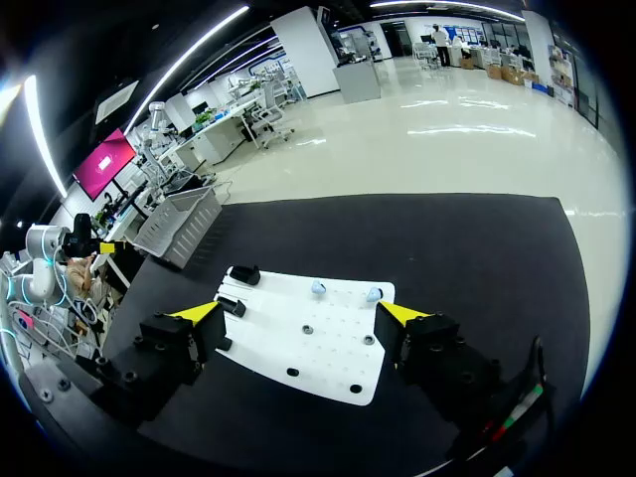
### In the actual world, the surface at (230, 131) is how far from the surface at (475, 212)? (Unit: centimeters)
About 445.9 centimeters

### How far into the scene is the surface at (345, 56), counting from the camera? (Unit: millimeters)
About 3427 millimeters

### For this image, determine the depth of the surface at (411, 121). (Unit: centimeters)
About 210.7 centimeters

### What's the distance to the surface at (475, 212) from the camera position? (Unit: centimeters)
About 25.7 centimeters

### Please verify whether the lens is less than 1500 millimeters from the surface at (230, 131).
No

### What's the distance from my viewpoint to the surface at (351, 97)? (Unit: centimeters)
About 331.5 centimeters

